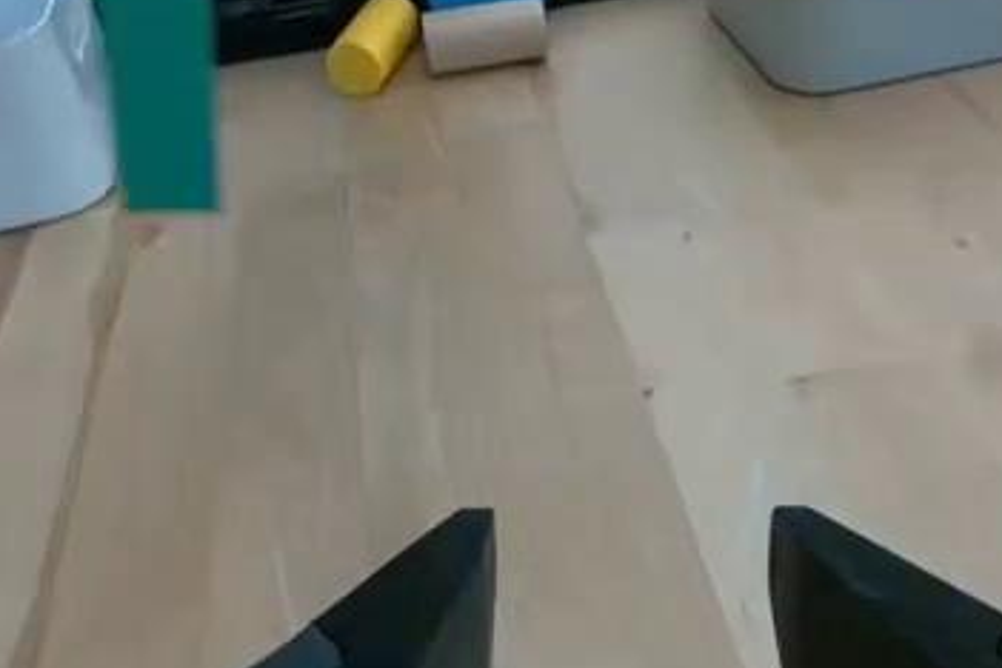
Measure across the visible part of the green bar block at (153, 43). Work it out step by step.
Real size ~ 2.4 cm
Edge pixels: (105, 47), (214, 40)
Apparent size = sqrt((214 - 105)**2 + (47 - 40)**2) = 109 px
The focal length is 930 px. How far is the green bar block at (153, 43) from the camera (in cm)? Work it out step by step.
Depth = focal length * real size / apparent size = 930 * 2.4 / 109 = 20.5 cm
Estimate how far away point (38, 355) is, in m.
0.350
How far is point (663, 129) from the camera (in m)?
0.419
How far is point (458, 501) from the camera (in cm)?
28.2
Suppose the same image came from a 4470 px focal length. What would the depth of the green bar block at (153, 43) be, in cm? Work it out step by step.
Depth = focal length * real size / apparent size = 4470 * 2.4 / 109 = 98.4 cm
